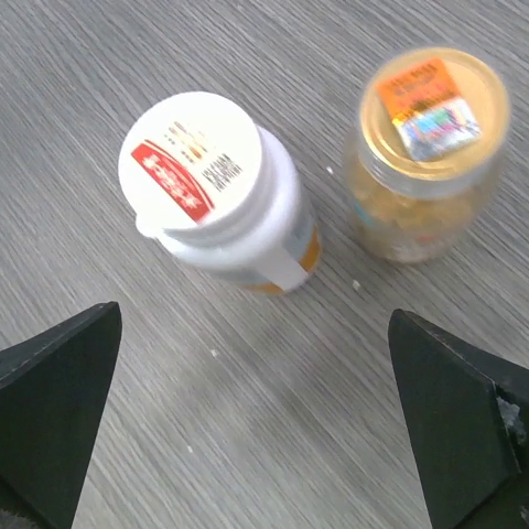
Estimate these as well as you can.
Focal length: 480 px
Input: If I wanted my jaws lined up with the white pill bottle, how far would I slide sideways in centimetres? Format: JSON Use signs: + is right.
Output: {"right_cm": -1.1}
